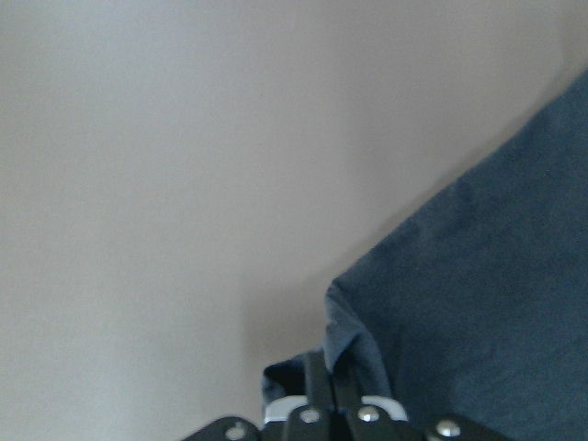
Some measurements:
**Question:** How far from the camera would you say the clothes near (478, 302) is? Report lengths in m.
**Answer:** Around 0.189 m.

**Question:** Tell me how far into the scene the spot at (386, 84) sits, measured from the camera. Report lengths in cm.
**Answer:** Around 20.6 cm.

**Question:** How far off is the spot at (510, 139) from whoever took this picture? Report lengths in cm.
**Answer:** Around 20.2 cm.

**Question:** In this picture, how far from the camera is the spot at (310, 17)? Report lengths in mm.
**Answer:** Around 203 mm.

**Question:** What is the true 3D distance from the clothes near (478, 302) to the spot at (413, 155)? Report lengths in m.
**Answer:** Around 0.073 m.

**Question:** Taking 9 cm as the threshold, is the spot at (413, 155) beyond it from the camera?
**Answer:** Yes.

